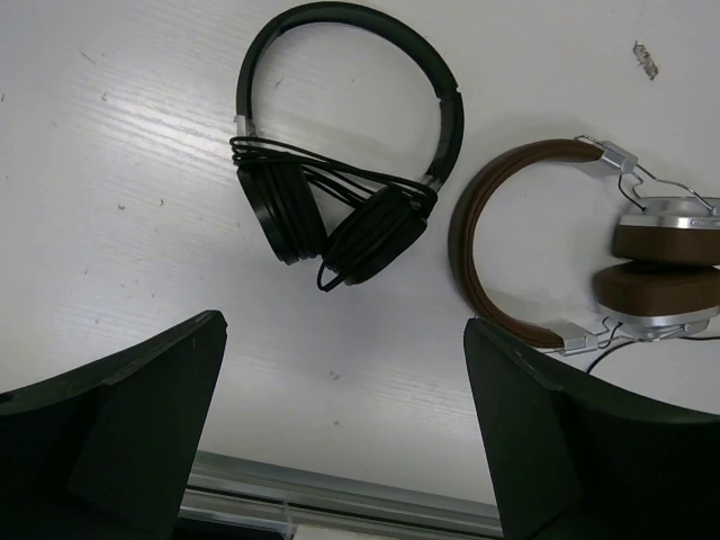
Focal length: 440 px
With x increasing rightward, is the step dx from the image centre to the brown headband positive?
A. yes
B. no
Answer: A
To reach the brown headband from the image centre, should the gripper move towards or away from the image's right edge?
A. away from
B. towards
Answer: B
